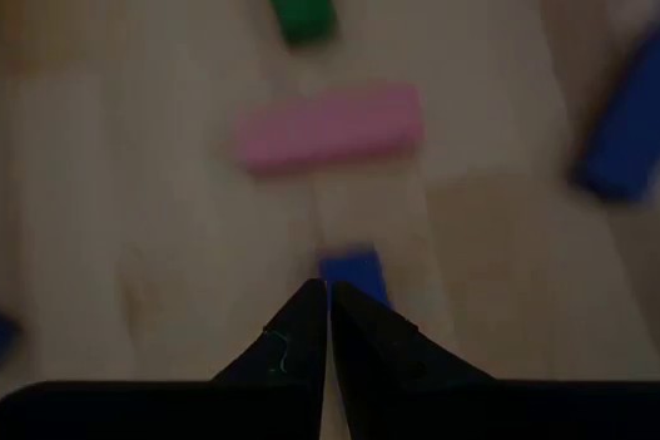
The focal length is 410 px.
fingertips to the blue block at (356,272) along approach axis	1.8 inches
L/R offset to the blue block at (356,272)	0.6 inches to the right
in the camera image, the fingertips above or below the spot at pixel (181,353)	above
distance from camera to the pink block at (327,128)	6.7 inches
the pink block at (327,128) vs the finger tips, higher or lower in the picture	higher
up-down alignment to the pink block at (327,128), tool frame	1.4 inches up
